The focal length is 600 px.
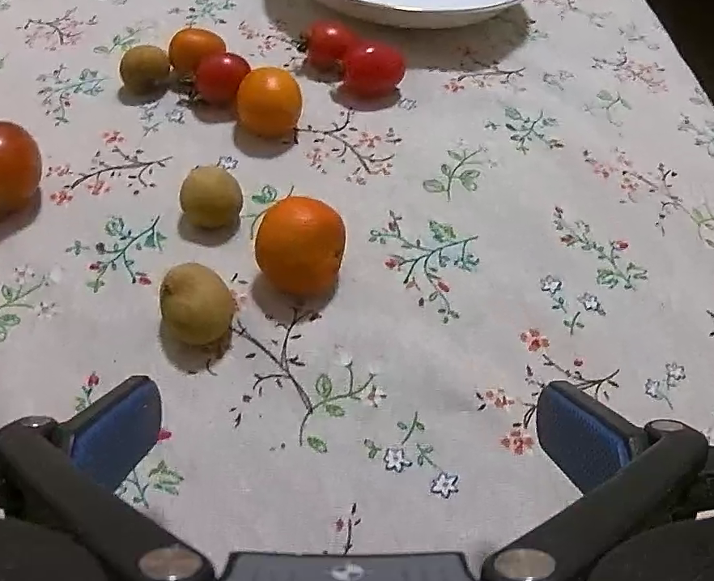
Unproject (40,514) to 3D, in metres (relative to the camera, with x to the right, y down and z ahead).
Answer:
(-0.041, 0.030, 0.068)

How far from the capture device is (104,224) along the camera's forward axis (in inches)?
9.65

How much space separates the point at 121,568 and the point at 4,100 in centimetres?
31.9

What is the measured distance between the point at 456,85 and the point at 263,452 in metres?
0.227

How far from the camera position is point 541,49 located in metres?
0.357

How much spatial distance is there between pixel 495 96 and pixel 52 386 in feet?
0.874

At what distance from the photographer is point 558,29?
0.376 metres

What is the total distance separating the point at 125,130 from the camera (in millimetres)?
282

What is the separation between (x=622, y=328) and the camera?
9.35 inches

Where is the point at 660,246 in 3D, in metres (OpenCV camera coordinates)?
(0.147, -0.019, 0.265)

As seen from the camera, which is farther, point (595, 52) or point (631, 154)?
point (595, 52)

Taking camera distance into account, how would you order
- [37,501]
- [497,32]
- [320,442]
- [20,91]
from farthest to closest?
[497,32] > [20,91] > [320,442] > [37,501]

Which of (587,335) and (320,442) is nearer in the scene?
(320,442)

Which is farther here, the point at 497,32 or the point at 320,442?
the point at 497,32

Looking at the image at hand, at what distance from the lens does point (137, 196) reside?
10.02 inches

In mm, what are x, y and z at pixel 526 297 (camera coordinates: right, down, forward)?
(70, 4, 244)

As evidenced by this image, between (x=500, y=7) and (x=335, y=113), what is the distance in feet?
0.410

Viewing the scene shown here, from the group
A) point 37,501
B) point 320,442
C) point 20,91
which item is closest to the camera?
point 37,501

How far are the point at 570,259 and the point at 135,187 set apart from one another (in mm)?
198

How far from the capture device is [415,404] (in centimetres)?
21.2

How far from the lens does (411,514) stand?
0.618 ft

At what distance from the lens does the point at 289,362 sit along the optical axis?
0.216 metres

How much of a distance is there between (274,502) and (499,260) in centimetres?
13.7
